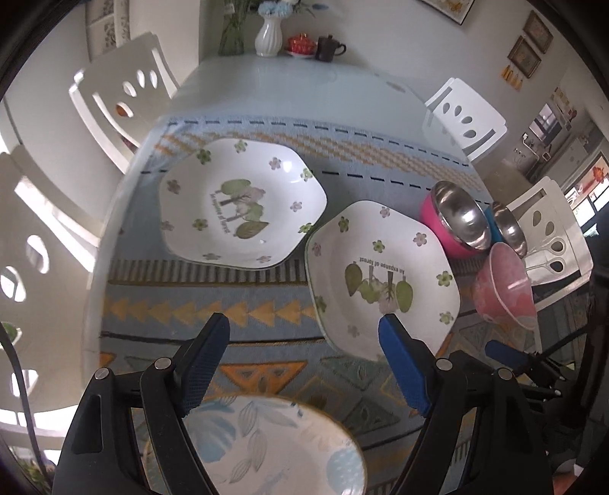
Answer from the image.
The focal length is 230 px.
<question>So how far away from us is the spot at [256, 95] in this picture?
Options: 22.9 inches | 16.1 inches</question>
<answer>16.1 inches</answer>
<question>What distance separates the spot at [136, 183] from the camera?
Options: 22.2 inches | 10.1 inches | 4.6 inches</question>
<answer>10.1 inches</answer>
<question>Checking: how far is the spot at [181, 185] from my camera right now?
Options: 9.6 inches | 6.6 inches</question>
<answer>9.6 inches</answer>
